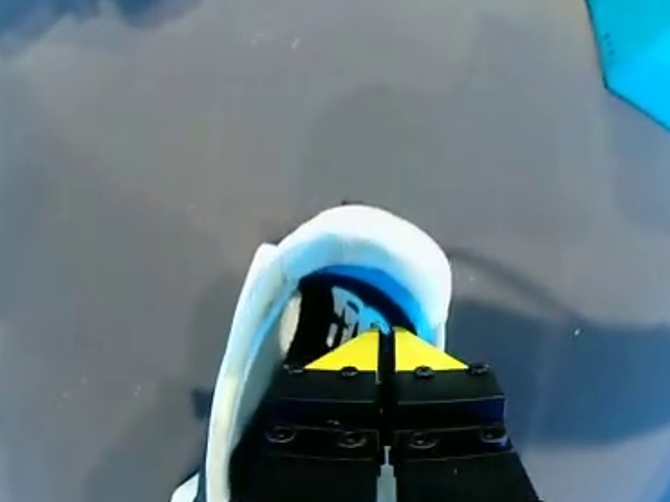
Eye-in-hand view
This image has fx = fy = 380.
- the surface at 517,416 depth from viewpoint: 21.4 cm
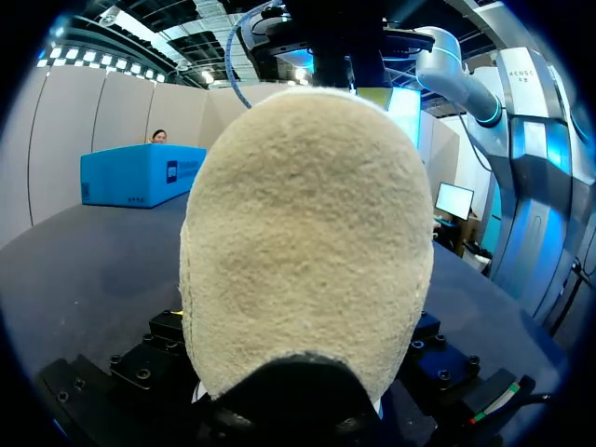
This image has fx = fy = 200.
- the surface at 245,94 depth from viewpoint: 205.0 cm
